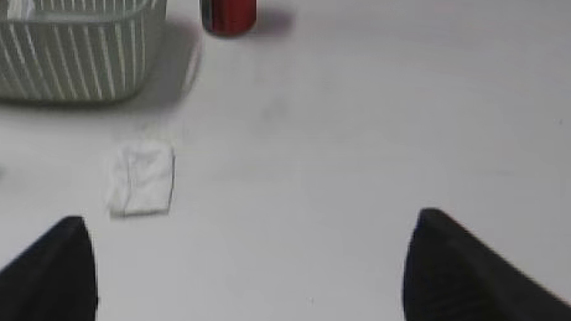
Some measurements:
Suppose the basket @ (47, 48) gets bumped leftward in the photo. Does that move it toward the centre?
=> No
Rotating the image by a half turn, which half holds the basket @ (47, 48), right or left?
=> Right
